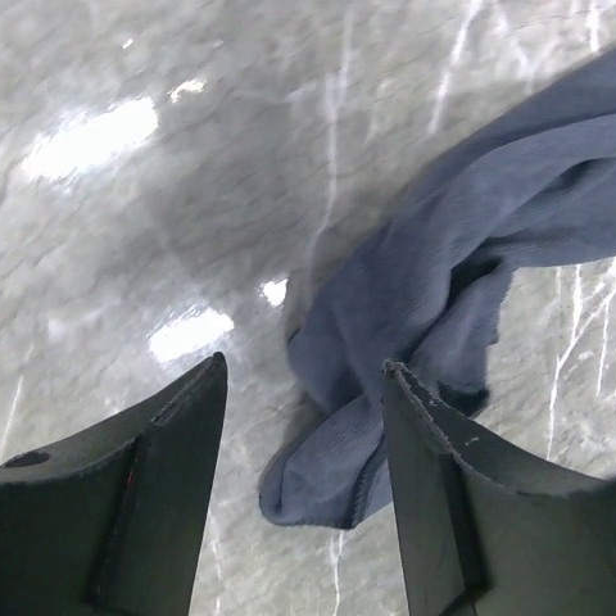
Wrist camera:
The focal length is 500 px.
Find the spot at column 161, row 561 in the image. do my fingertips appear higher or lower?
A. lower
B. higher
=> B.
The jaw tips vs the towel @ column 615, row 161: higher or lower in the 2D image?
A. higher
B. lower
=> B.
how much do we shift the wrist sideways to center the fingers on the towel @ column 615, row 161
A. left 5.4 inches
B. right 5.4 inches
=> B.
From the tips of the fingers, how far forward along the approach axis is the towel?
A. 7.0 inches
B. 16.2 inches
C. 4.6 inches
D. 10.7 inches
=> C.
